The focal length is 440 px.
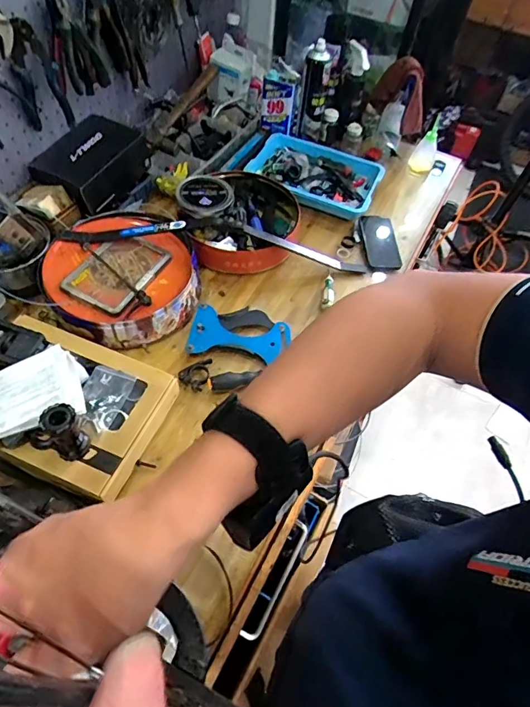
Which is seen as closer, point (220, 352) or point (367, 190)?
point (220, 352)

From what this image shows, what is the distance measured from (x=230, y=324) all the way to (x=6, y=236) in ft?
1.46

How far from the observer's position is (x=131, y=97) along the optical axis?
1.05 meters

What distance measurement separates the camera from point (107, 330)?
0.80 m

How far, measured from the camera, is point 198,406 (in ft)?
2.62

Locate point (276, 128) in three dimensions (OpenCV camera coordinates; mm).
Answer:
(33, -623, 1228)

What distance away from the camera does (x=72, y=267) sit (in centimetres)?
83.8

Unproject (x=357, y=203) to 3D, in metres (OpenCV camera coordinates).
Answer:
(0.238, -0.386, 1.144)

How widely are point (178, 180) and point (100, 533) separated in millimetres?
992

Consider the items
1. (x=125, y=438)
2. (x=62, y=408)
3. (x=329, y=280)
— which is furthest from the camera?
(x=329, y=280)

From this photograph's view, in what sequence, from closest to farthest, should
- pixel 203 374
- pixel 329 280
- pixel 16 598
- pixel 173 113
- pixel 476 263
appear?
pixel 16 598
pixel 203 374
pixel 329 280
pixel 173 113
pixel 476 263

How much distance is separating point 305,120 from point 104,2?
555mm

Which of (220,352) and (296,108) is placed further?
(296,108)

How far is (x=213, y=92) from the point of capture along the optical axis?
1212 millimetres

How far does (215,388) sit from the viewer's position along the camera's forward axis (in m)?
0.80

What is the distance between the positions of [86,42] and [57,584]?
985mm

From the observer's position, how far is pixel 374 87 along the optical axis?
1.27 metres

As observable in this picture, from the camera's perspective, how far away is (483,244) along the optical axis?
7.352 ft

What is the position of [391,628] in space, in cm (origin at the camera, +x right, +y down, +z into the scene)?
(8.2, 17.8, 28.8)

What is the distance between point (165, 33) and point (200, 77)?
0.494 feet

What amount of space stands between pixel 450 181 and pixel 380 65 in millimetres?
396

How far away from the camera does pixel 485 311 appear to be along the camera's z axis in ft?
0.90

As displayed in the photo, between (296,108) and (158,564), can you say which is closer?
(158,564)
